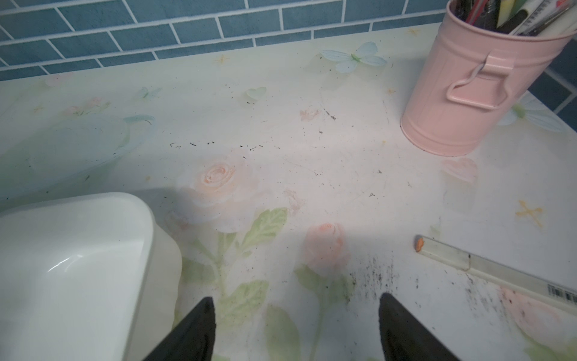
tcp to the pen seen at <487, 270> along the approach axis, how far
2.4 in
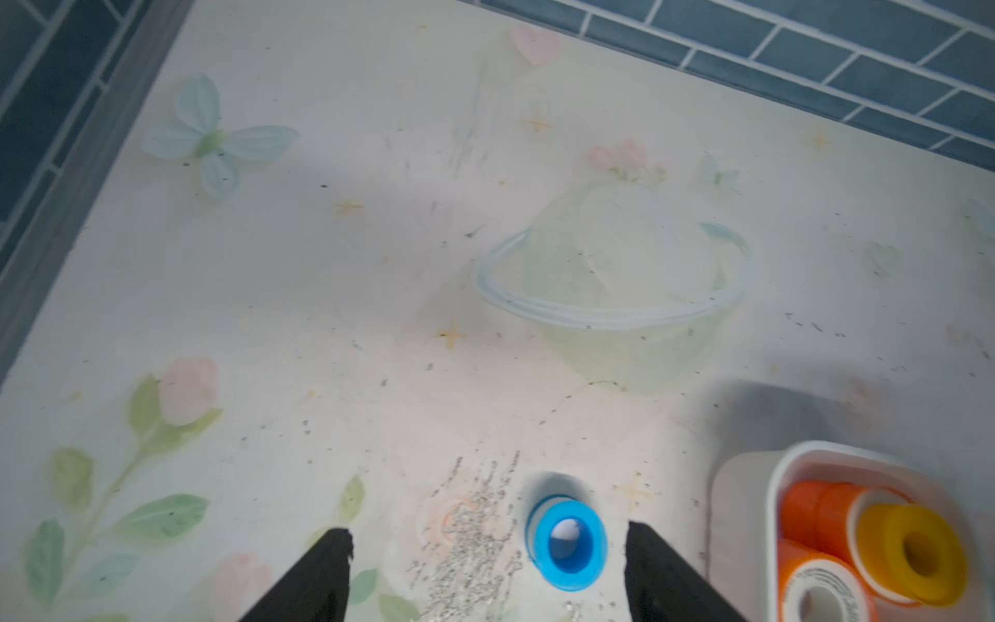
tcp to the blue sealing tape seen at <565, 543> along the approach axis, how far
4.1 in
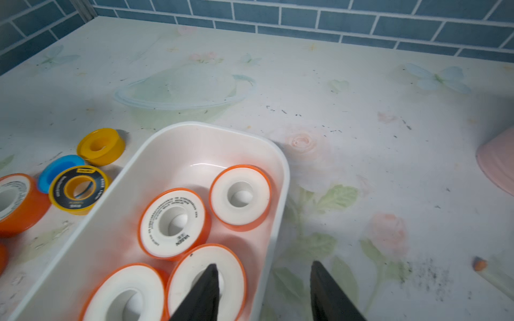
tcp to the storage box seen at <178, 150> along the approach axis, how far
6.1 in
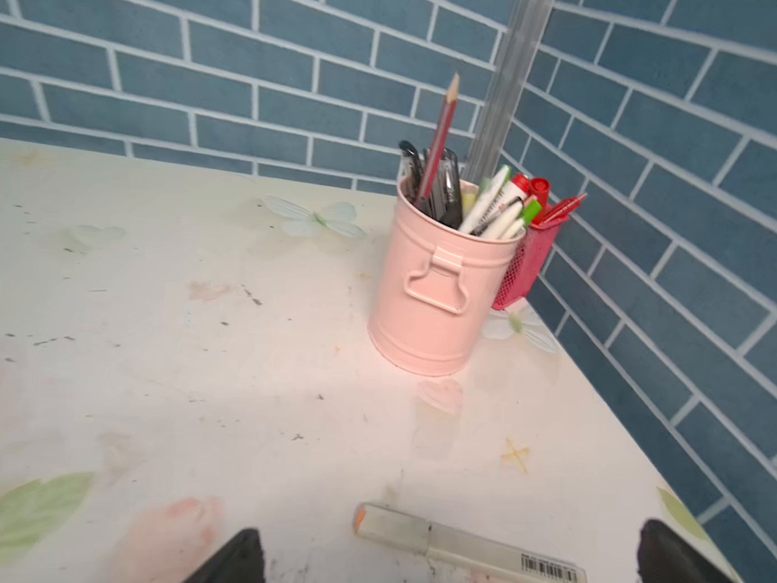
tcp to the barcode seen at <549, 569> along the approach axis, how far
2.8 in
